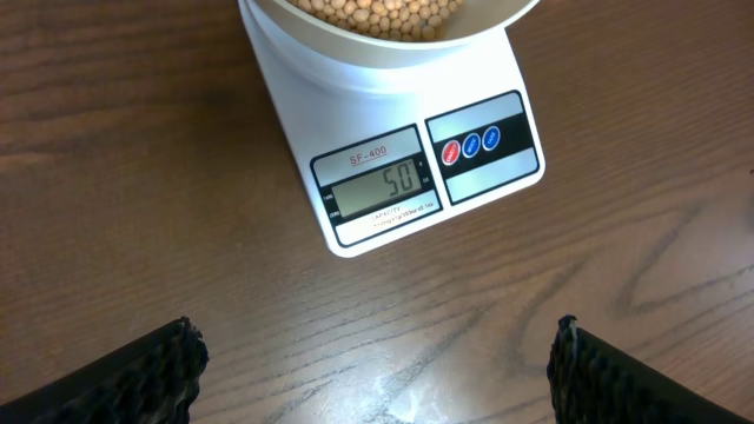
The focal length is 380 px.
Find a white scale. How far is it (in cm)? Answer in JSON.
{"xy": [415, 137], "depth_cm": 22.8}
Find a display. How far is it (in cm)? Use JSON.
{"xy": [389, 183], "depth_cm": 22.7}
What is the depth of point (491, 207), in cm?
25.8
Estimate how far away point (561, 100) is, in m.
0.27
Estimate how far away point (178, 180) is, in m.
0.22
